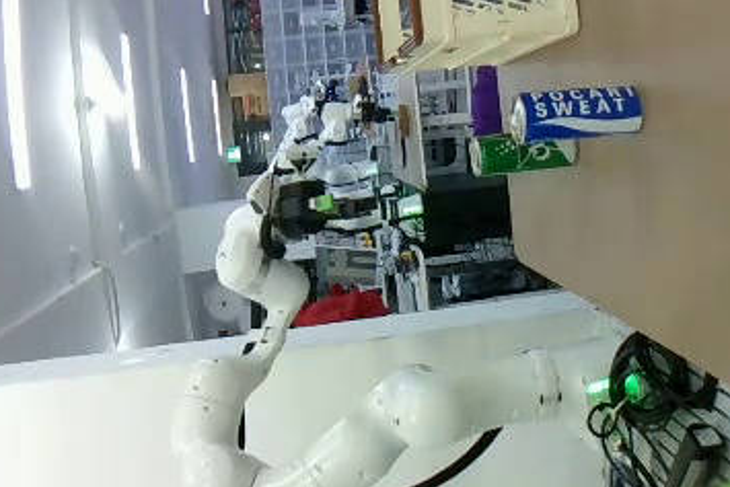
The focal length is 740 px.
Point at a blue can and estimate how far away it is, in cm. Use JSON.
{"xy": [593, 111], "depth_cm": 72.7}
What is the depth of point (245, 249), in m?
1.24
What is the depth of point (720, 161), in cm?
61.5
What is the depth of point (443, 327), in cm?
214.2
